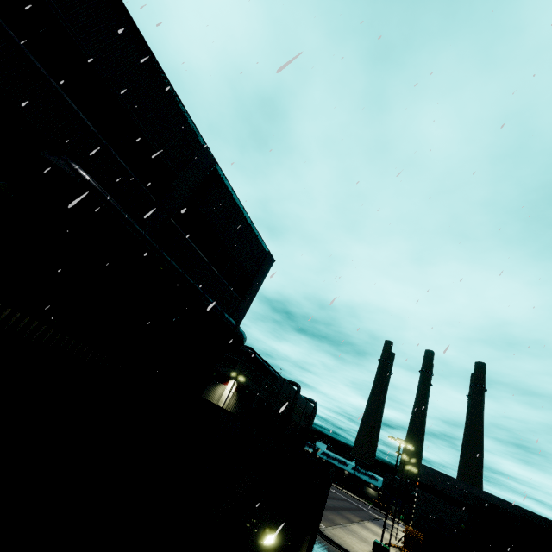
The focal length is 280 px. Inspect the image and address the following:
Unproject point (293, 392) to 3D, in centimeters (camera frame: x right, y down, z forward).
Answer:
(399, 2615, 6222)

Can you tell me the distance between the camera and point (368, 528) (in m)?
38.6

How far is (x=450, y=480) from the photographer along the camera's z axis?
4134 centimetres

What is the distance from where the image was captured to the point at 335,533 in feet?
84.2

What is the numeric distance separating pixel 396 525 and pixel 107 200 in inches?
3366

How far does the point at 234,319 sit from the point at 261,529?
1099 cm

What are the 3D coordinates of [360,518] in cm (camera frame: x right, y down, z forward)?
(1426, 4074, 4631)

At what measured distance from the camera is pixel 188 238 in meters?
13.8

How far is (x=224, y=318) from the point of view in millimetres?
14953

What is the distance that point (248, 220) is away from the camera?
17297 mm

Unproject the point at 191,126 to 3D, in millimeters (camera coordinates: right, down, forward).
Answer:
(-3992, -7104, 13102)

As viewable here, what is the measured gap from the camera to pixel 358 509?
5838cm

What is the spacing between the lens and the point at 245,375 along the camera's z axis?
46.3 metres

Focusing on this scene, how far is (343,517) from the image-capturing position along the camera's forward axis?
3912cm

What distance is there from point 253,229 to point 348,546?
2789 cm
